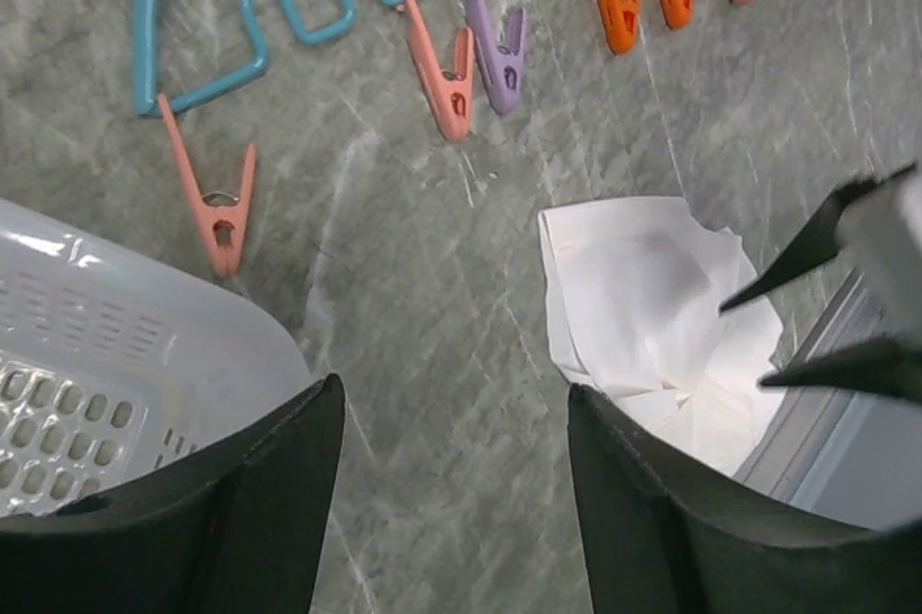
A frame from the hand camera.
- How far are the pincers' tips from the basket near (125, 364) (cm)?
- 15.4cm.
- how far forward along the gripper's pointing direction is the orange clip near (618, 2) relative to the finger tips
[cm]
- 30.0cm.
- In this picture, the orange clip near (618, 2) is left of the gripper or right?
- Right.
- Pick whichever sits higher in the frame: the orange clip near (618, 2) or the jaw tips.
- The orange clip near (618, 2).
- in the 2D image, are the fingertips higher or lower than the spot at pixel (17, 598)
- Higher.
